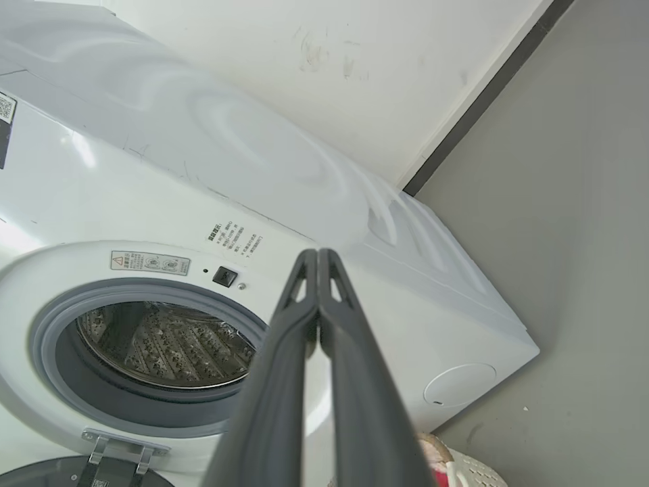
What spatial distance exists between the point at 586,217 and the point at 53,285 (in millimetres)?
766

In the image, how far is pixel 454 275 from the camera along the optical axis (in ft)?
1.797

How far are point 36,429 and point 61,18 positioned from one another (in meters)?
0.599

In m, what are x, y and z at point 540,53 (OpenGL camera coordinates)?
(0.521, 0.457, -0.800)

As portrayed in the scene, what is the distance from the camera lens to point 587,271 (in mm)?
519

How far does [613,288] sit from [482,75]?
1.992 feet

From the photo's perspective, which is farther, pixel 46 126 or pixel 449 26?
pixel 449 26

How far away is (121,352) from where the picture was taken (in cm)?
59.8

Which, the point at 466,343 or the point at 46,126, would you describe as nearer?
the point at 46,126

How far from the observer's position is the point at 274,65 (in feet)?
2.622

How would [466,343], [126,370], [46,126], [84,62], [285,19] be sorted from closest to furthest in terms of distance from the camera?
[46,126]
[84,62]
[466,343]
[126,370]
[285,19]

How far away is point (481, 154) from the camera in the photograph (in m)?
0.841

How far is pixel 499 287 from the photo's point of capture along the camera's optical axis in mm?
641

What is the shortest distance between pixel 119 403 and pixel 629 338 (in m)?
0.753

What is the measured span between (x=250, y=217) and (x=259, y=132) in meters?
0.271

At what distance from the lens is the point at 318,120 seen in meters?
0.878

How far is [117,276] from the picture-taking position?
36.8 cm

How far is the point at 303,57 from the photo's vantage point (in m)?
0.795

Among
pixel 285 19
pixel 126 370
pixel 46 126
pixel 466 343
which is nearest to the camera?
pixel 46 126

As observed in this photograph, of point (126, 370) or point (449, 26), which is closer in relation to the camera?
point (126, 370)

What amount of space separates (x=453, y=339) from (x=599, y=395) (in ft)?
0.659

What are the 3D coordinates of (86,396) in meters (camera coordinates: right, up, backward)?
(-0.361, -0.233, -0.492)

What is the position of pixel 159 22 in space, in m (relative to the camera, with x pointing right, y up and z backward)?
(-0.369, 0.496, -0.724)
